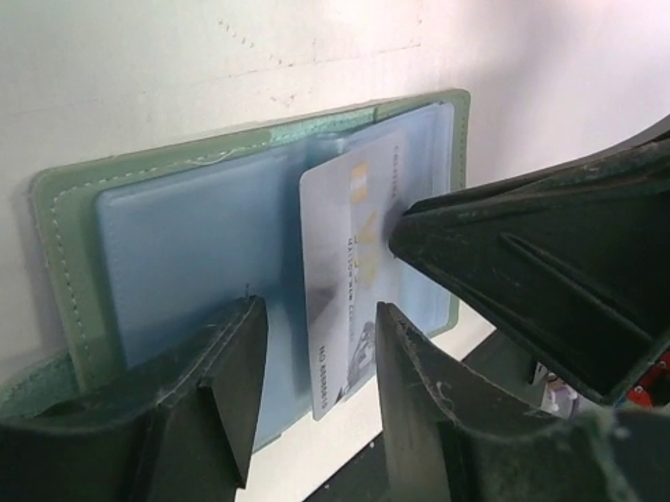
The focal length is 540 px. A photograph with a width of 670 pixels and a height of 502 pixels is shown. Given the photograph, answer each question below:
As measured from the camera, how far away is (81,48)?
10.0cm

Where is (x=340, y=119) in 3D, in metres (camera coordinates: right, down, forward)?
(0.002, -0.039, 0.158)

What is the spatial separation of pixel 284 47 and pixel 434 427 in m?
0.105

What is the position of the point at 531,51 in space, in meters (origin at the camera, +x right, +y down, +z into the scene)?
(0.087, -0.089, 0.236)

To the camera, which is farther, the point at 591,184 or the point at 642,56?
the point at 642,56

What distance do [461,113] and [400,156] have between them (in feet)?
0.158

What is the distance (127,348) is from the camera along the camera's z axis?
125 millimetres

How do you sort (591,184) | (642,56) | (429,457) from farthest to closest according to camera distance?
1. (642,56)
2. (591,184)
3. (429,457)

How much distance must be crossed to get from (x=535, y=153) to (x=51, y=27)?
23.7 centimetres

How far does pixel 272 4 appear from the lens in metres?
0.129

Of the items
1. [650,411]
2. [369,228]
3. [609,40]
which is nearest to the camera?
[650,411]

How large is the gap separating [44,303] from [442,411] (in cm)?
8.5

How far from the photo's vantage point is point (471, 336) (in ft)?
0.954

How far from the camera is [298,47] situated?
138 millimetres

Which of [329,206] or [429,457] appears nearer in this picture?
[429,457]

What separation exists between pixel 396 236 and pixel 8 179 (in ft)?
0.357

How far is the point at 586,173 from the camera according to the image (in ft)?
0.492

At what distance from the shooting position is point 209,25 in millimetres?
118

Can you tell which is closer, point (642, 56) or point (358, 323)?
point (358, 323)

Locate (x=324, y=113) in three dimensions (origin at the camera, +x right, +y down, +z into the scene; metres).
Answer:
(-0.003, -0.039, 0.154)

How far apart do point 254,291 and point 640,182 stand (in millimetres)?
105

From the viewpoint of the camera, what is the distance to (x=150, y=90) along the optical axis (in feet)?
0.371

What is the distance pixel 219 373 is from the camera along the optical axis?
9.5 centimetres
